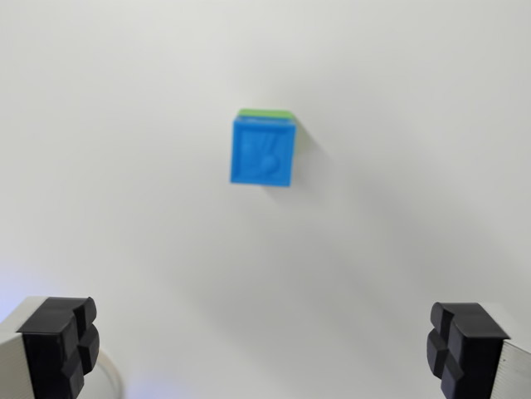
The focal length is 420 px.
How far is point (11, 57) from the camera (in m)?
0.434
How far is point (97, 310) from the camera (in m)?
0.513
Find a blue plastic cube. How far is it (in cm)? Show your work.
Location: (264, 133)
Edge pixels: (233, 146), (293, 149)
Span in the image = √((293 - 233)² + (149 - 146)²) = 60 px
Real span ≈ 5.2 cm
Depth = focal length · real span / span in the image = 420 · 5.2 / 60 = 36.4 cm
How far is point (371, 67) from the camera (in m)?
0.444
